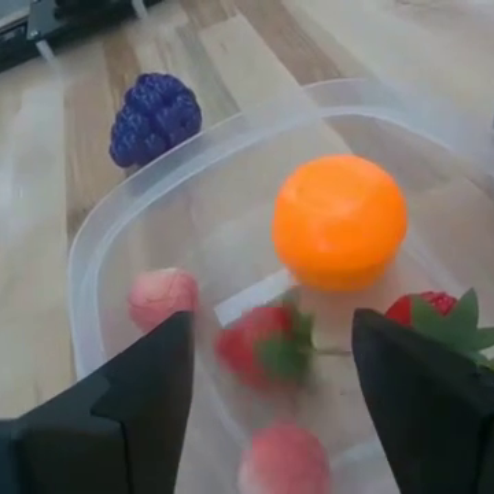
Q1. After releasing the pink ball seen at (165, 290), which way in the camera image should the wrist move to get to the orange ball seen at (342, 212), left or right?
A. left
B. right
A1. B.

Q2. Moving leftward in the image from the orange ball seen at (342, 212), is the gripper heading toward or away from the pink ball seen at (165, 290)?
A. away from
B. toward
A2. B.

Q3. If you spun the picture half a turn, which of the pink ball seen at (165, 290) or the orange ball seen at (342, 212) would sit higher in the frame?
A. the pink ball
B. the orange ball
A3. A.

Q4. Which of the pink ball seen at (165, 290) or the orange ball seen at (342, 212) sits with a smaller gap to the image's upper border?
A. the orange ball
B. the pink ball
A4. A.

